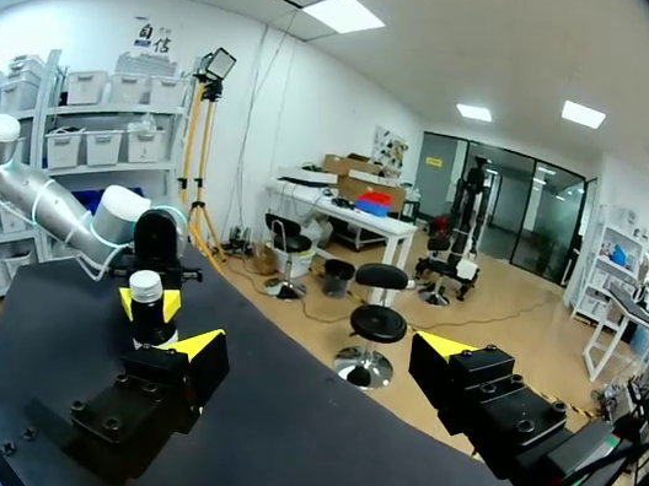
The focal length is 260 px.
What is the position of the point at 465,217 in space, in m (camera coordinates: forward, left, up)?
(2.435, -1.479, 0.277)

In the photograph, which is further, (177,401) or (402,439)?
(402,439)

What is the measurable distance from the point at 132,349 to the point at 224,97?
2334 millimetres

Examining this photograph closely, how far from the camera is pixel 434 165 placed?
4613 mm

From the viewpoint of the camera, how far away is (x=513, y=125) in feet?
9.663

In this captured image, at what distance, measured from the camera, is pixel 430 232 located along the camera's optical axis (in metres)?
4.623

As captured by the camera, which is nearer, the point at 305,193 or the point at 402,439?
the point at 402,439

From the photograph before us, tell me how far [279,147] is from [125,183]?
1.610m

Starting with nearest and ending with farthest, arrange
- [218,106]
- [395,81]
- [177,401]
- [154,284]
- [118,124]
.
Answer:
[177,401] → [154,284] → [118,124] → [218,106] → [395,81]

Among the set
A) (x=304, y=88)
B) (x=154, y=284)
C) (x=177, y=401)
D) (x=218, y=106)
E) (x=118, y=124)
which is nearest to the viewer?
(x=177, y=401)

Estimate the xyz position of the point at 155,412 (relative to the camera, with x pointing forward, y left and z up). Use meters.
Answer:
(0.049, 0.048, -0.047)

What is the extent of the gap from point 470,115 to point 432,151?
1.413 metres

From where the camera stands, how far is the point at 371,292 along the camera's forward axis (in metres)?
2.244

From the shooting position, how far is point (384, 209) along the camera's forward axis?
196.8 centimetres

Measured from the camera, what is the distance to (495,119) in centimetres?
304.3

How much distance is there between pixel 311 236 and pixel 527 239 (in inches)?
149.14

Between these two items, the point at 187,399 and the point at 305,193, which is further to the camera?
the point at 305,193

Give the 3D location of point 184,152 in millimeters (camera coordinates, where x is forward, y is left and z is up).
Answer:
(1584, 995, 656)

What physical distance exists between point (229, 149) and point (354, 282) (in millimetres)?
1744

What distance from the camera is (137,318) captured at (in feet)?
0.770

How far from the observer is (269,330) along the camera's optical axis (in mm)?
503

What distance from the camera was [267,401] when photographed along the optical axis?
333mm

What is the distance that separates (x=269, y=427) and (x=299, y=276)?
6.673 ft
